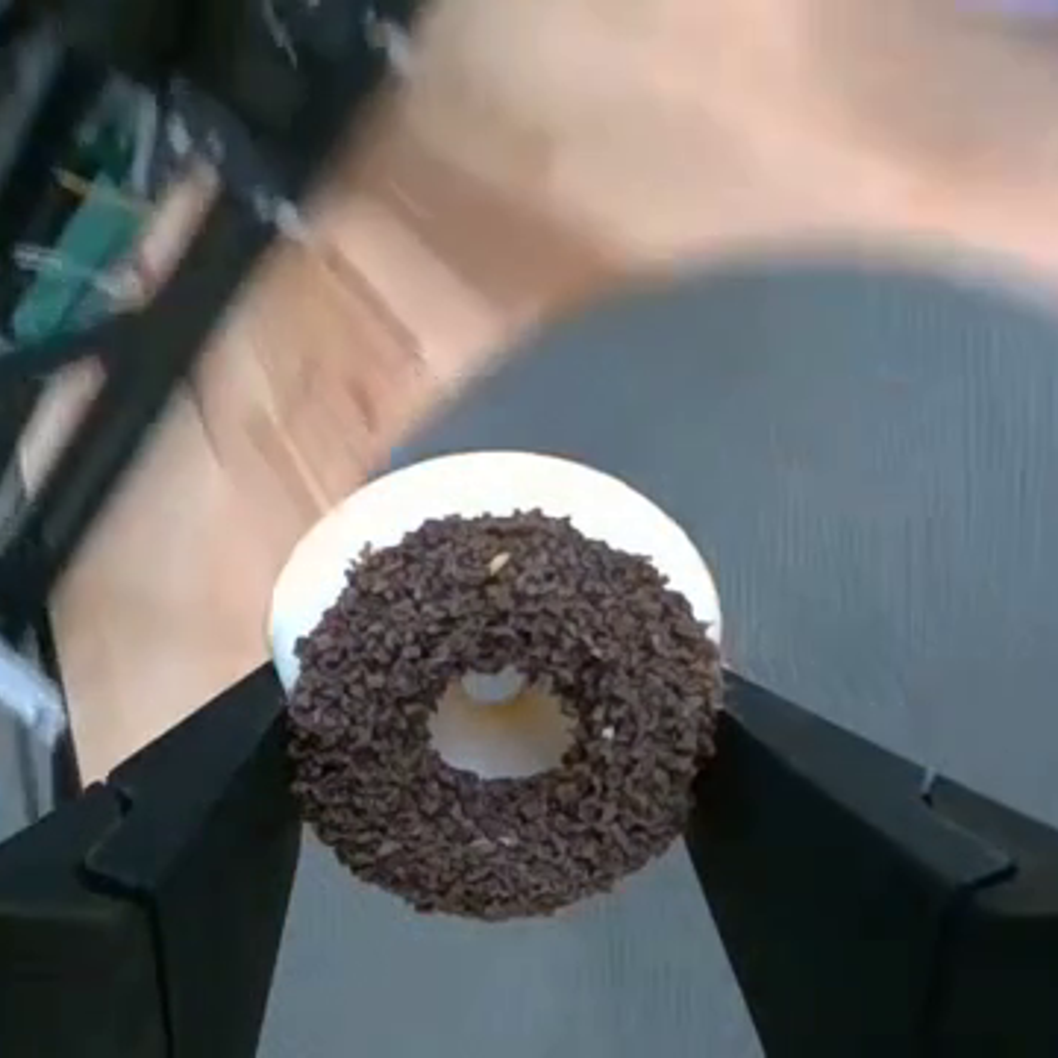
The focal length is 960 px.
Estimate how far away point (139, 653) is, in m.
0.530
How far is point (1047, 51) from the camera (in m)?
0.254
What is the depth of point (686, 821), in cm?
9.5
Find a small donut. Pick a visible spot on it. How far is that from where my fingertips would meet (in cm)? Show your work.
Where the fingertips would meet: pixel (501, 696), depth ≈ 10.9 cm
Small donut: pixel (492, 592), depth ≈ 8.6 cm
Ahead = object depth − fingertip depth = 8.6 − 10.9 = -2.3 cm
Right of the fingertips ≈ -0.3 cm
Down from the fingertips ≈ -1.3 cm
Distance = √(ahead² + right² + down²) = √((-2.3)² + (-0.3)² + (-1.3)²) = 2.7 cm
